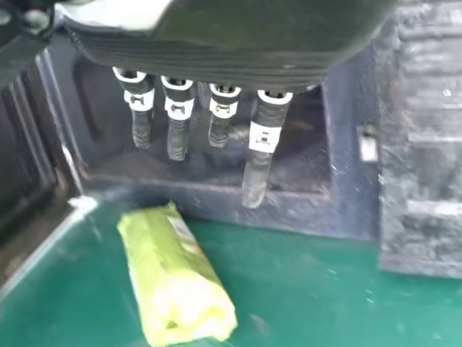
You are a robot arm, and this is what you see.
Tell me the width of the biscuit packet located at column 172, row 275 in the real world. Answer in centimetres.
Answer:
5.4 cm.
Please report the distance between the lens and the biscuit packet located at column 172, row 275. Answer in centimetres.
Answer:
18.5 cm.
